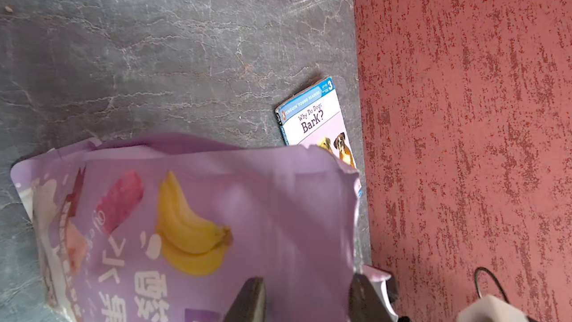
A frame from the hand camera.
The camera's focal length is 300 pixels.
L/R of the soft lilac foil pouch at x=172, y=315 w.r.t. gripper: left
